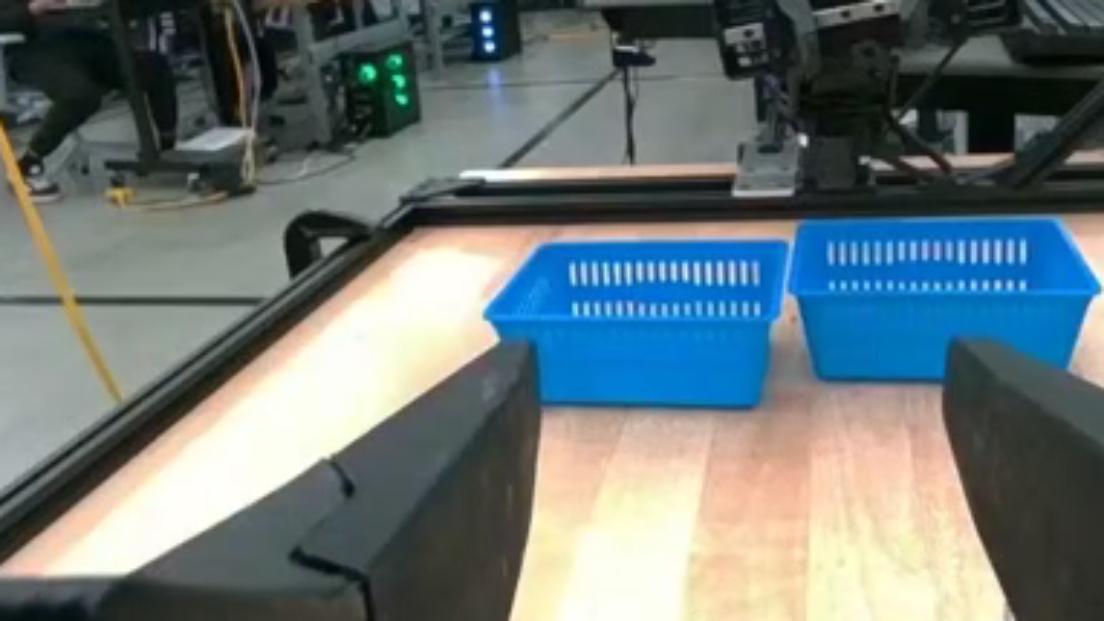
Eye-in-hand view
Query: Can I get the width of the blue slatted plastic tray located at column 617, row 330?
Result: 5.5 inches
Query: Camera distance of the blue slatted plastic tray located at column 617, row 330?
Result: 18.4 inches
